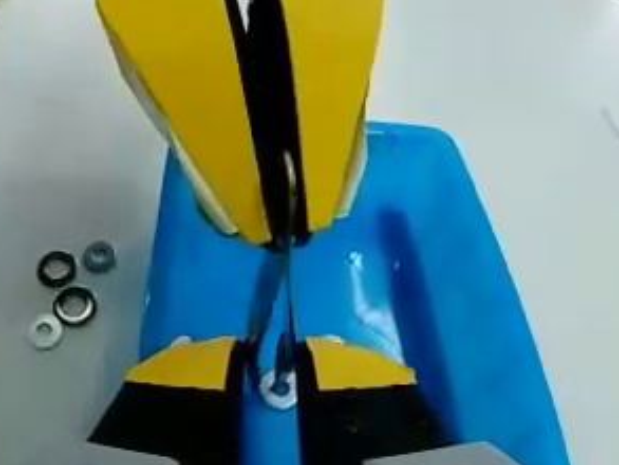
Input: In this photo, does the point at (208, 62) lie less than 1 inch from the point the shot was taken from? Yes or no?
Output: no
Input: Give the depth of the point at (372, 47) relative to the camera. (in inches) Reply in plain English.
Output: The distance between the lens and the point at (372, 47) is 2.7 inches.
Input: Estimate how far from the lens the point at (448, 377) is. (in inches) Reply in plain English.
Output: Seen from the camera, the point at (448, 377) lies at a depth of 6.7 inches.
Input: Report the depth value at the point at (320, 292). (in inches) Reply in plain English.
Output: Measured from the camera, the point at (320, 292) is 7.6 inches away.
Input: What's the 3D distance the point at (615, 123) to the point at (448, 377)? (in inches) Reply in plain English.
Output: Measured in 3D, the distance from the point at (615, 123) to the point at (448, 377) is 12.5 inches.
